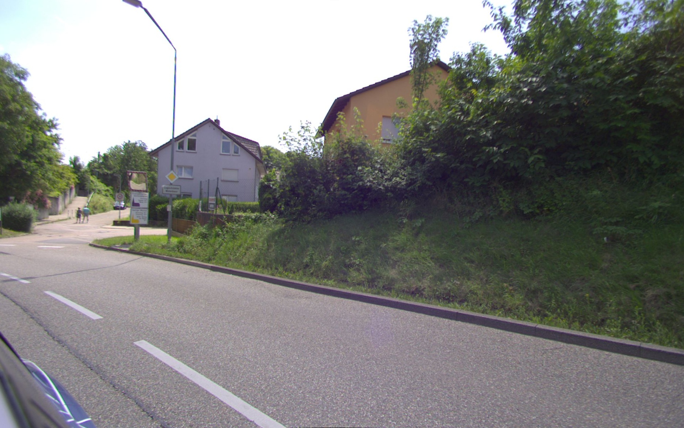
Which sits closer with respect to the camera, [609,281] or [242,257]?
[609,281]

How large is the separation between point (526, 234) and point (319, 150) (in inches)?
251

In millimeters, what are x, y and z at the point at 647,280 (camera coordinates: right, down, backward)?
(4318, 911, -4946)

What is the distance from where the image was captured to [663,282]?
15.8ft

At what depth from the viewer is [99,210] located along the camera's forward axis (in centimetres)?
5449

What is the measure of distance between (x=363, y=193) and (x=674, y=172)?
253 inches

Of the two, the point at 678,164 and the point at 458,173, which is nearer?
the point at 678,164

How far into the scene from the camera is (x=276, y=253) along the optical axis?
9.81 m

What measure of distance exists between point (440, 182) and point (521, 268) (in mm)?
3750

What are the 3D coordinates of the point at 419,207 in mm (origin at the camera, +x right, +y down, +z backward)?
(2011, -116, -8610)

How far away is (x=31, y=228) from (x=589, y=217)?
33381mm

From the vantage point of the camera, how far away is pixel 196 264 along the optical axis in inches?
399

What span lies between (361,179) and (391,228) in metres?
1.78

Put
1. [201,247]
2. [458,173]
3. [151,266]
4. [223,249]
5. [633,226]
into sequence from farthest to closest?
[223,249]
[201,247]
[151,266]
[458,173]
[633,226]

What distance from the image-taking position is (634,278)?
197 inches

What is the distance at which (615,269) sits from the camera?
205 inches

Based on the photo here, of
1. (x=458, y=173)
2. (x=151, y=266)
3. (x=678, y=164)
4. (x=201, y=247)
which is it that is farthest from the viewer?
(x=201, y=247)

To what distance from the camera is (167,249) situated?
40.6ft

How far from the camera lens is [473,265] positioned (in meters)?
6.52

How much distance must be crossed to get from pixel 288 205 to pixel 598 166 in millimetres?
8568

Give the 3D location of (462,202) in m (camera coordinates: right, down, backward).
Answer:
(2.83, -0.22, -8.03)

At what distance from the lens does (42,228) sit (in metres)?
29.5

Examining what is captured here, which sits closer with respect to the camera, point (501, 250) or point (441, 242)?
point (501, 250)
